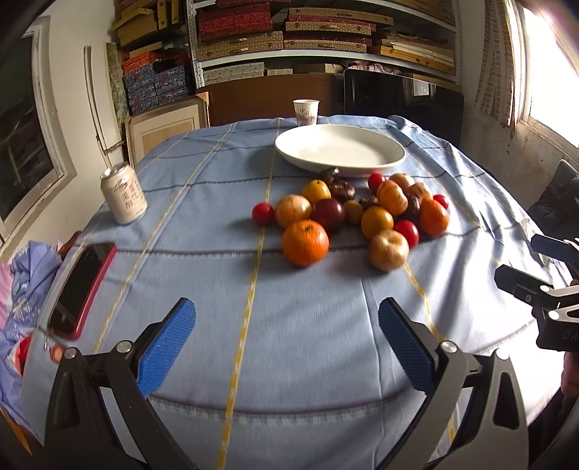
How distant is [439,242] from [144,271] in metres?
0.36

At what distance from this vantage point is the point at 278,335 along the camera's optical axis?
0.16m

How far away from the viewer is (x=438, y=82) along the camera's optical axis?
1.01 meters

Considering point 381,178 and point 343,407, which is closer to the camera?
point 343,407

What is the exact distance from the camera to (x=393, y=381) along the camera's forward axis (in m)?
0.12

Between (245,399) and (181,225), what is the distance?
0.786ft

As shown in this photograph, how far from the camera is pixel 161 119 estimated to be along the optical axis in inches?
45.14

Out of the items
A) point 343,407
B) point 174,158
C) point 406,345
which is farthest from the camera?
point 174,158

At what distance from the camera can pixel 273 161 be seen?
41.0 cm

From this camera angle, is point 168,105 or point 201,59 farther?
point 168,105

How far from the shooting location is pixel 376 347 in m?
0.14

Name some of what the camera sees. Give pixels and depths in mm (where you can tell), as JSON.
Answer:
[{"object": "red-cased phone", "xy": [83, 289]}, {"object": "paper cup", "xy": [306, 112], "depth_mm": 536}, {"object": "white plate", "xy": [340, 150], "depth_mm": 430}, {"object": "drink can", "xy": [122, 193], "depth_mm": 265}, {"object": "counter", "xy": [224, 282], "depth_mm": 209}]

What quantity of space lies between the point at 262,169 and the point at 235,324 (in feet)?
0.95

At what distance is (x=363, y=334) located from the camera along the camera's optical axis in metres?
0.15

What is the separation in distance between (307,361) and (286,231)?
0.12 m

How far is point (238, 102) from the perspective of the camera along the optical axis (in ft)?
3.93

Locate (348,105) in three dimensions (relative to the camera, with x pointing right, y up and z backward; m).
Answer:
(0.382, 0.819, -1.156)

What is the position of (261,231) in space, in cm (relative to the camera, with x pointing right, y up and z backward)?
(-2.9, 0.9, -26.5)
